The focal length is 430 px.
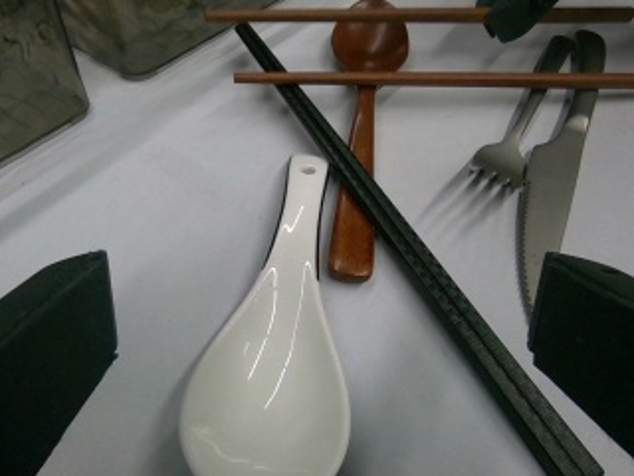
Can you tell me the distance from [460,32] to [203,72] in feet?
0.545

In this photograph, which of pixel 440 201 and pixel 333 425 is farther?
pixel 440 201

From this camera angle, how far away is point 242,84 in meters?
0.218

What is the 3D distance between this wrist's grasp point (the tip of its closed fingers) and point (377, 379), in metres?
0.046

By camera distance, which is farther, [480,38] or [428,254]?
[480,38]

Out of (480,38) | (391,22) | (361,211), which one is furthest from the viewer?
(480,38)

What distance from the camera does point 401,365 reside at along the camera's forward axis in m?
0.139

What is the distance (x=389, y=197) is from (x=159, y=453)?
0.126 m

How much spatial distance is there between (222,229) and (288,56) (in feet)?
0.410

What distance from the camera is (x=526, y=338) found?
5.94 inches

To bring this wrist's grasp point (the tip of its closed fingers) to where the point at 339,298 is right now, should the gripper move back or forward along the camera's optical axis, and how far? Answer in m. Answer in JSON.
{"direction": "forward", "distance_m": 0.037}

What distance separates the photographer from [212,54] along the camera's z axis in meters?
0.231

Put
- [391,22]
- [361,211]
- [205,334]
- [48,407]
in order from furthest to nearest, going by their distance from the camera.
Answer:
[391,22], [361,211], [205,334], [48,407]

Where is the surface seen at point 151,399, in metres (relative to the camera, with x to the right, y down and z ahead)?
(-0.048, 0.047, 0.122)

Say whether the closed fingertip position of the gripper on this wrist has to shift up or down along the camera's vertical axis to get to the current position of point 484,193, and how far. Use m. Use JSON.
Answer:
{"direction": "up", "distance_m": 0.027}

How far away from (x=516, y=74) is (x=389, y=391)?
0.584 ft

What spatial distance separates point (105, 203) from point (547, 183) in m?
0.186

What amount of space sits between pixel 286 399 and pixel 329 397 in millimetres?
12

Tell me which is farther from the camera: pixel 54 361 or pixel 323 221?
pixel 323 221

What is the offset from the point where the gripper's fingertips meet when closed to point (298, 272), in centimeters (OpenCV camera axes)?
(-0.7, 0.4, 2.6)

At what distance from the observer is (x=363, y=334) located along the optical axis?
0.144 m

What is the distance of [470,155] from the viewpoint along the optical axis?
20.6cm

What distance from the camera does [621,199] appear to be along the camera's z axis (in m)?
0.201

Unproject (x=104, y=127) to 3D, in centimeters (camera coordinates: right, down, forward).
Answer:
(-9.6, -5.0, 18.6)

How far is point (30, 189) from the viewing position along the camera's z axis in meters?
0.161

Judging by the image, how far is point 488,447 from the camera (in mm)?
128

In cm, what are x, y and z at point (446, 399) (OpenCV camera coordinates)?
(3.9, 4.9, 13.4)
